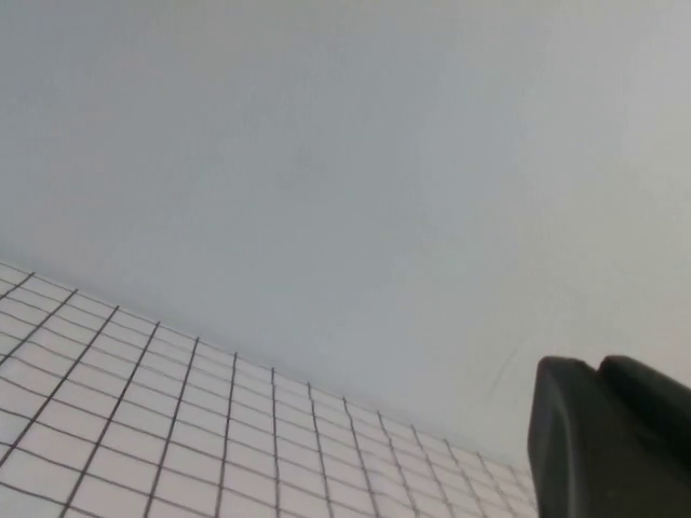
Input: Find the depth of the point at (x=27, y=376).
Options: 117.0 centimetres | 78.5 centimetres | 35.3 centimetres | 52.6 centimetres
Output: 52.6 centimetres
Input: Distance of the point at (x=644, y=436) from the lens?
Options: 14.4 centimetres | 4.6 centimetres | 8.2 centimetres | 2.6 centimetres
Output: 8.2 centimetres
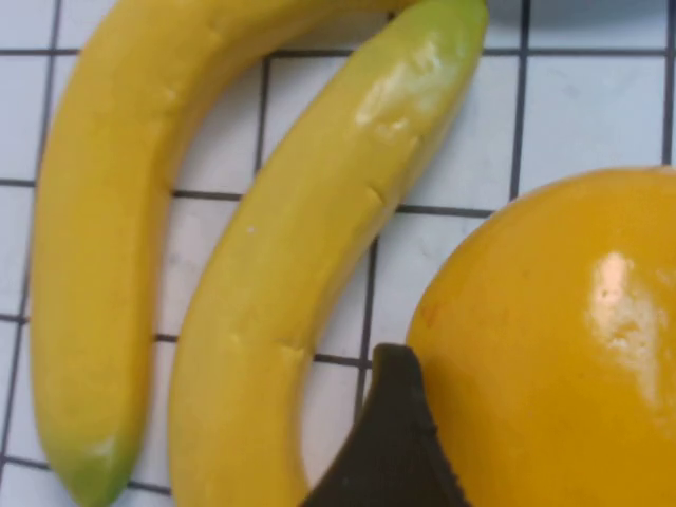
Input: Find the depth of the point at (x=335, y=345).
Options: 18.9 centimetres | 6.3 centimetres | 32.6 centimetres | 10.9 centimetres
Output: 18.9 centimetres
Input: Distance of the point at (x=462, y=276) from the lens?
Options: 5.7 centimetres | 11.5 centimetres | 23.2 centimetres
Output: 11.5 centimetres
